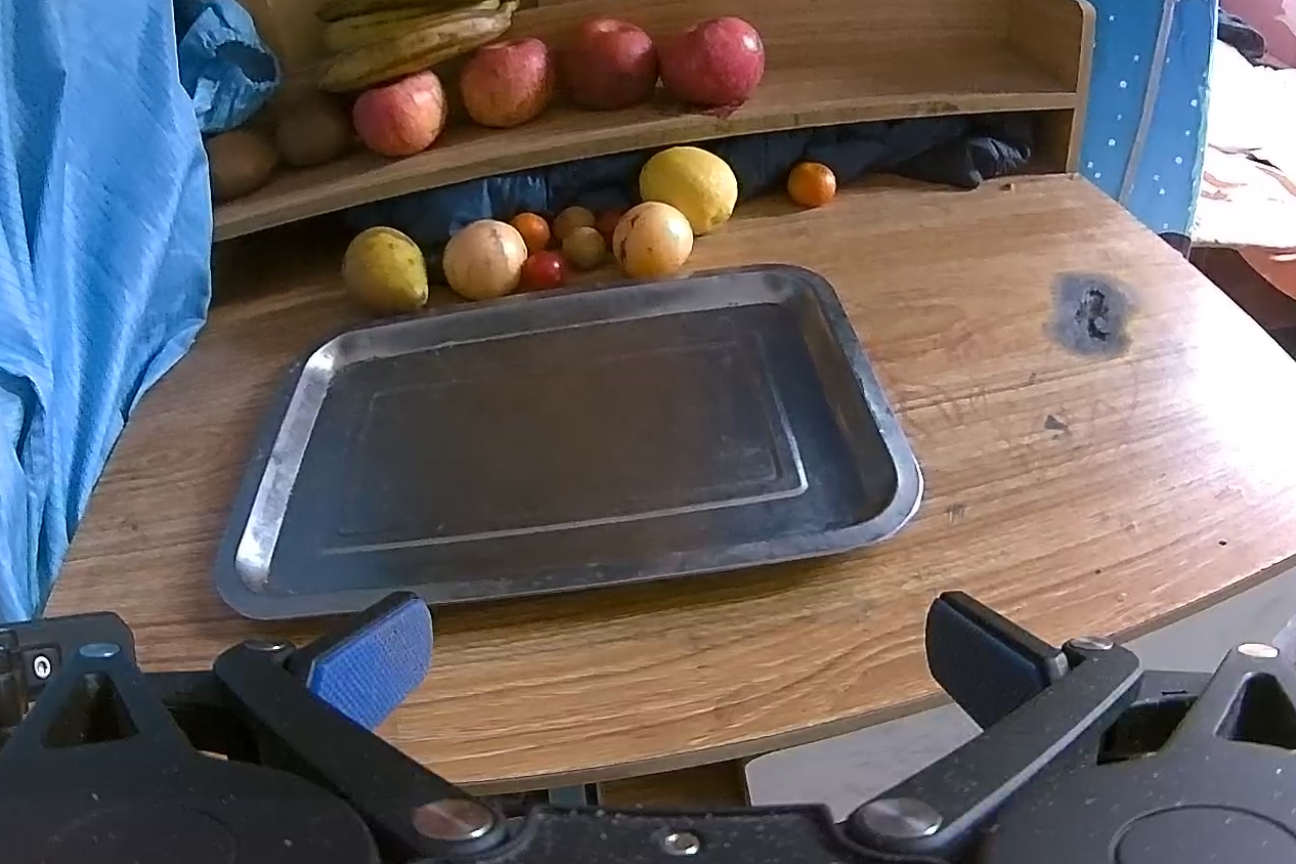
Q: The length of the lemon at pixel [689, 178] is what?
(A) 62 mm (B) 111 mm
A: (A)
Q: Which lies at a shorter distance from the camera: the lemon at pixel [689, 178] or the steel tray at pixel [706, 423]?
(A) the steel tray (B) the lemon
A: (A)
